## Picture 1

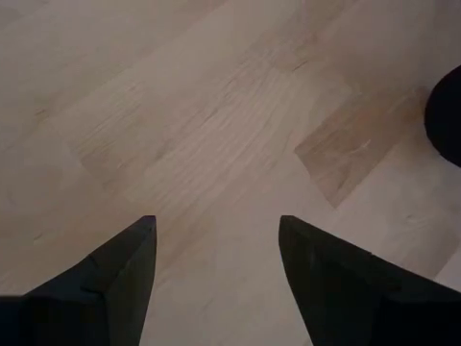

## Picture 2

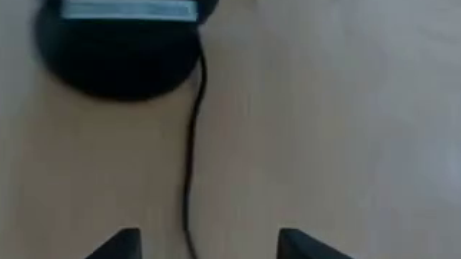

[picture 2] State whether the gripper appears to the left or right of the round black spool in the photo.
right
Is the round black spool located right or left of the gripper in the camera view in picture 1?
right
